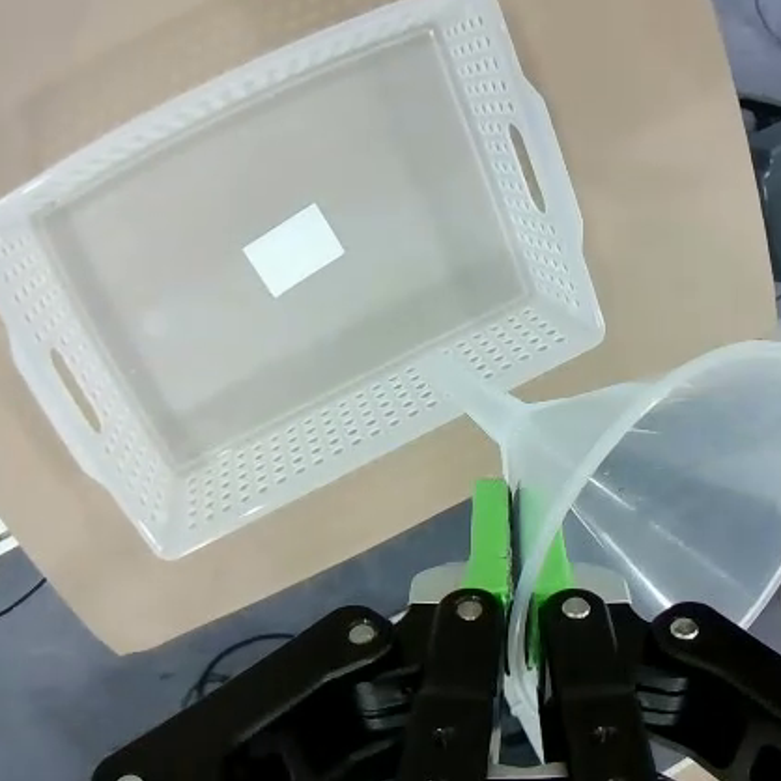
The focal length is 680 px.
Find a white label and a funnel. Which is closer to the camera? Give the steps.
White label: pixel (296, 251), depth ≈ 39.2 cm
Funnel: pixel (697, 471), depth ≈ 17.9 cm
Comparison: 17.9 < 39.2
Answer: funnel
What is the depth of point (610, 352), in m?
0.490
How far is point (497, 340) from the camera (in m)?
0.425
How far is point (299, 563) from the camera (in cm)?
45.8
